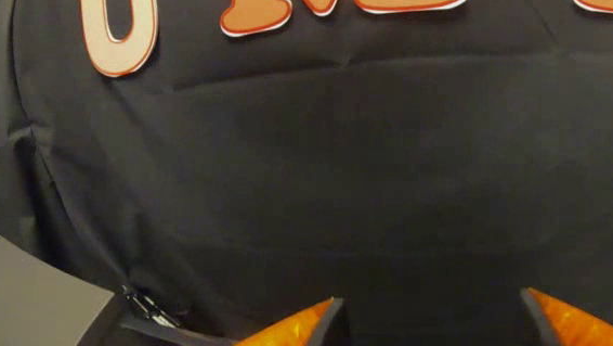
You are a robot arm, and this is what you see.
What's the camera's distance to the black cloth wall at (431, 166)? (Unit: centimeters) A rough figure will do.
The camera is 54 cm from the black cloth wall at (431, 166).
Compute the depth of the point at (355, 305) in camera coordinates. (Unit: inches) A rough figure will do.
Roughly 30 in from the viewpoint.
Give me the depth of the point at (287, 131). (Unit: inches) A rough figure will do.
The depth is 23 in.
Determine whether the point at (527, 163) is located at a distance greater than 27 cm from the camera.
Yes
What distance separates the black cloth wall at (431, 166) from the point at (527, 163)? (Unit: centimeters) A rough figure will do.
Looks like 16 cm.
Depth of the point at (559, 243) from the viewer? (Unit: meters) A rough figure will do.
It's about 0.54 m away.
